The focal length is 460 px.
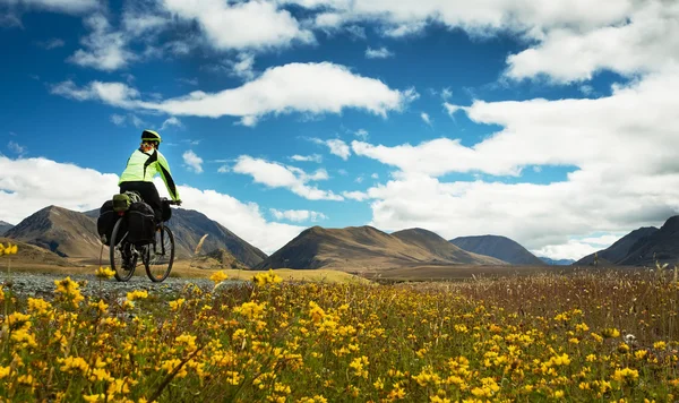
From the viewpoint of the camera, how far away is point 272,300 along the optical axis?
10648 mm

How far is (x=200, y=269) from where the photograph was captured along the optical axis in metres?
20.2

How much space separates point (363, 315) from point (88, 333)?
594 centimetres

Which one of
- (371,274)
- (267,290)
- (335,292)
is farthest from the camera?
(371,274)

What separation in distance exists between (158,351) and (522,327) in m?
6.30

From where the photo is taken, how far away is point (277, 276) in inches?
114

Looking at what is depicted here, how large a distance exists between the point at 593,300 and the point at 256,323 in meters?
11.1

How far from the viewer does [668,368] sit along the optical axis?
5.12 m

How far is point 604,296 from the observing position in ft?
43.1

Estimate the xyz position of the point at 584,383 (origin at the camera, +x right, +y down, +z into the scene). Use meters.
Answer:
(2.03, 1.50, 3.76)

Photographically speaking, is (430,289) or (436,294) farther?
(430,289)

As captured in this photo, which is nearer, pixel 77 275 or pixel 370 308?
pixel 370 308

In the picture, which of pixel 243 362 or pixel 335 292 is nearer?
pixel 243 362

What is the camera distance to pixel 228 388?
126 inches

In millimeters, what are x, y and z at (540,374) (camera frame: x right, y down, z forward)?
(2088, 1794, 4730)

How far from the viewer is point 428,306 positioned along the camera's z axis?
11.4m

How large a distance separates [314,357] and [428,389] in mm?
1984

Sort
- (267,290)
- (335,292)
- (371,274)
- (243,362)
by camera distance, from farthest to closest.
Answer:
1. (371,274)
2. (335,292)
3. (267,290)
4. (243,362)

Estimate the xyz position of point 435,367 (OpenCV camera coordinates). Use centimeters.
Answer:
(111, 193, 530)

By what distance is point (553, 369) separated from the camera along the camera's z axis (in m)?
4.28

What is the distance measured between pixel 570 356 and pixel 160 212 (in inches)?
378

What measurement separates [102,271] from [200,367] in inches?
36.5

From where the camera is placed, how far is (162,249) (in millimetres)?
12508
